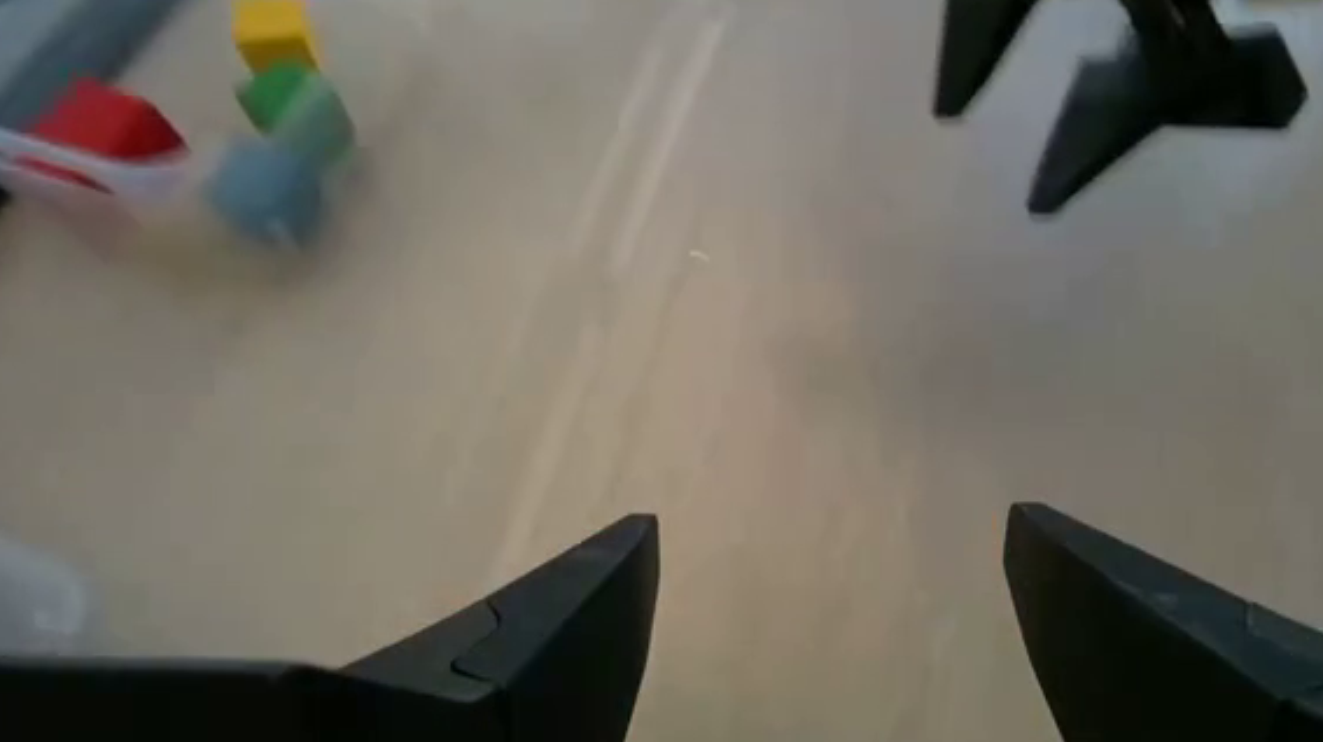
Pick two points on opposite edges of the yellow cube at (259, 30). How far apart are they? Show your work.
Physical size ≈ 3.3 cm
Opposite edges: (233, 33), (308, 27)
Apparent size = √((308 − 233)² + (33 − 27)²) = 75 px
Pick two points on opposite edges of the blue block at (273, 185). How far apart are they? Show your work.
Physical size ≈ 4.0 cm
Opposite edges: (249, 233), (291, 150)
Apparent size = √((291 − 249)² + (233 − 150)²) = 93 px
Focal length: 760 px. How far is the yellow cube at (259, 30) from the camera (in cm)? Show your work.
Depth = focal length × physical size / apparent size = 760 × 3.3 / 75 = 33.4 cm
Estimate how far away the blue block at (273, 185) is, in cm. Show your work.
Depth = focal length × physical size / apparent size = 760 × 4.0 / 93 = 32.7 cm
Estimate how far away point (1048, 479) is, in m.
0.33
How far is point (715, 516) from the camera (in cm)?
30.9
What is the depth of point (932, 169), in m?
0.39
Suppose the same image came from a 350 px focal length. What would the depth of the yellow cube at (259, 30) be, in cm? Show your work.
Depth = focal length × physical size / apparent size = 350 × 3.3 / 75 = 15.4 cm
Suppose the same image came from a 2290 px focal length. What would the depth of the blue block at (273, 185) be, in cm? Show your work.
Depth = focal length × physical size / apparent size = 2290 × 4.0 / 93 = 98.5 cm
